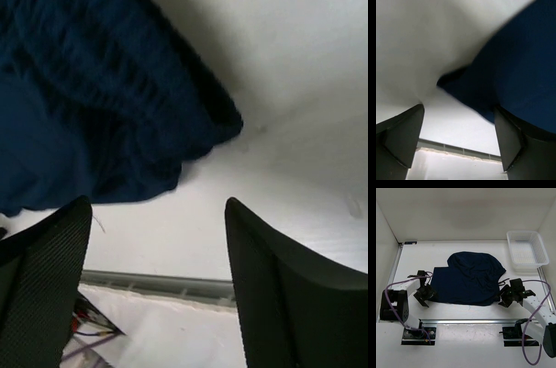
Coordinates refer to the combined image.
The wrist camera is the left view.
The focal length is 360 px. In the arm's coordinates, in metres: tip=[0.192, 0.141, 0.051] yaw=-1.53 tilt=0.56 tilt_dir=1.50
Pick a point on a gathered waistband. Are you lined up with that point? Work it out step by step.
Gathered waistband: pixel (126, 74)
Where the gripper would land: (188, 163)
Error right in the image ≈ -0.021 m
Error up in the image ≈ 0.046 m
Image right, in the arm's axes = (cos(yaw), sin(yaw)) = (cos(-1.53), sin(-1.53)) = (0.041, -0.999)
Image up, in the arm's axes = (-sin(yaw), cos(yaw)) = (0.999, 0.041)
Move = error right · image right + error up · image up = -0.021 · (0.041, -0.999) + 0.046 · (0.999, 0.041) = (0.045, 0.023) m
New position = tip + move = (0.192, 0.141) + (0.045, 0.023) = (0.237, 0.164) m
Distance to move = √(0.045² + 0.023²) = 0.051 m
Lined up (within 0.02 m)? 0.051 ≥ 0.02, so no
